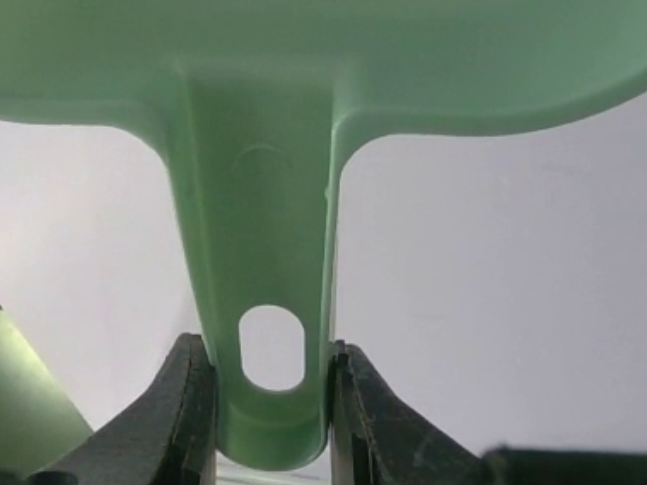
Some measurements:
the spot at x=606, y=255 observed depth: 40.4 centimeters
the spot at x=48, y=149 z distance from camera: 49.9 centimeters
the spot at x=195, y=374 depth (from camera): 11.5 centimeters
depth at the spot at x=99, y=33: 10.0 centimeters
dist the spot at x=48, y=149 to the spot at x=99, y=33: 43.7 centimeters
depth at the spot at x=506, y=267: 43.3 centimeters
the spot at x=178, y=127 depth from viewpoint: 9.5 centimeters
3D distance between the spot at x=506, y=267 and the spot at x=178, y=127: 36.6 centimeters
